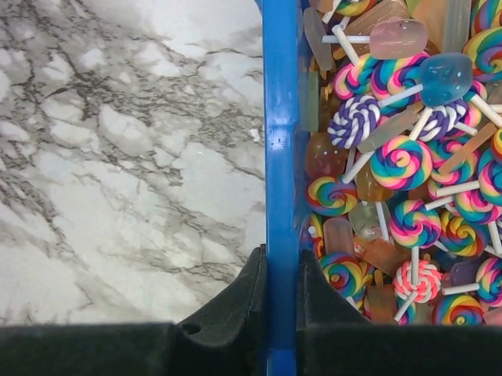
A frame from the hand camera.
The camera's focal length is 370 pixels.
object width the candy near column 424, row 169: 2.6 centimetres.
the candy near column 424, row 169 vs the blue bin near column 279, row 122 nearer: The blue bin.
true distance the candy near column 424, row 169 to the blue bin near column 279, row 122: 7.4 centimetres.
